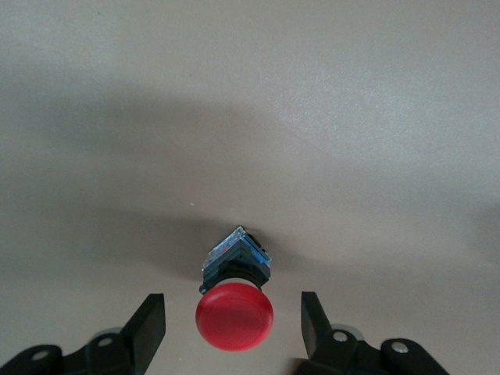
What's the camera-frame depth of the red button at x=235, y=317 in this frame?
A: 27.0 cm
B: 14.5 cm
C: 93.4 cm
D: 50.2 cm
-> B: 14.5 cm
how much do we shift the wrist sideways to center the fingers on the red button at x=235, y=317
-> 0.2 cm right
